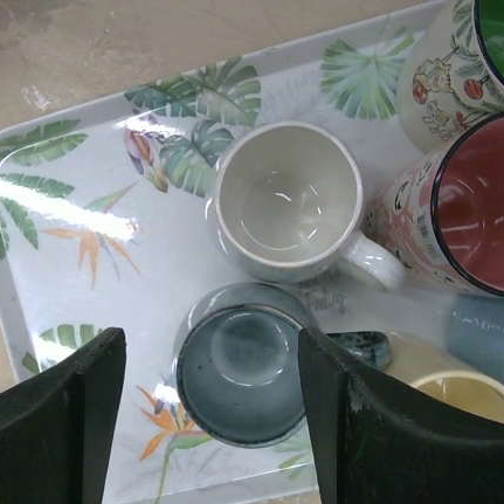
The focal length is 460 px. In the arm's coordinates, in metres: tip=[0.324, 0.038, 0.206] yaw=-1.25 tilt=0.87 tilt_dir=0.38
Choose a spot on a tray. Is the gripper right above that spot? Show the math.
Tray: at (43, 234)
Spot straight below the gripper: (227, 310)
Offset right in the image ≈ -0.142 m
Offset up in the image ≈ 0.050 m
Image right, in the arm's axes = (cos(yaw), sin(yaw)) = (cos(-1.25), sin(-1.25)) = (0.315, -0.949)
Image up, in the arm's axes = (-sin(yaw), cos(yaw)) = (0.949, 0.315)
Move = offset right × image right + offset up × image up = -0.142 × (0.315, -0.949) + 0.050 × (0.949, 0.315) = (0.003, 0.151) m
Goal = tip + move = (0.324, 0.038) + (0.003, 0.151) = (0.327, 0.189) m
Distance to move = √(0.003² + 0.151²) = 0.151 m
Lined up (within 0.02 m)? 0.151 ≥ 0.02, so no
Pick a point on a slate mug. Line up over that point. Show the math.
Slate mug: at (242, 374)
Spot straight below the gripper: (227, 310)
Offset right in the image ≈ 0.007 m
Offset up in the image ≈ -0.052 m
Image right, in the arm's axes = (cos(yaw), sin(yaw)) = (cos(-1.25), sin(-1.25)) = (0.315, -0.949)
Image up, in the arm's axes = (-sin(yaw), cos(yaw)) = (0.949, 0.315)
Move = offset right × image right + offset up × image up = 0.007 × (0.315, -0.949) + (-0.052) × (0.949, 0.315) = (-0.047, -0.023) m
Goal = tip + move = (0.324, 0.038) + (-0.047, -0.023) = (0.277, 0.015) m
Distance to move = √((-0.047)² + (-0.023)²) = 0.052 m
Lined up before moving (within 0.02 m)? 0.052 ≥ 0.02, so no
